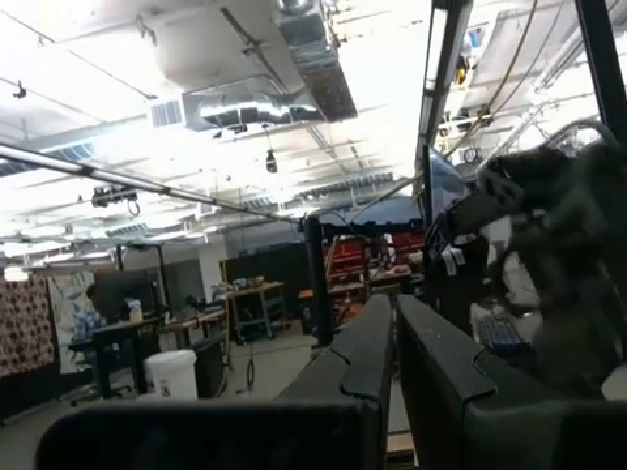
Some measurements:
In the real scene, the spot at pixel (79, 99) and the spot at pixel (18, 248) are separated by 2.4 m, point to point.
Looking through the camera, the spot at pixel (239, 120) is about 4.1 m away.
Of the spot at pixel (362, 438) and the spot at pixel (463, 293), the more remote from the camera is the spot at pixel (463, 293).
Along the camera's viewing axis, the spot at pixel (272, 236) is 6.0 m out.
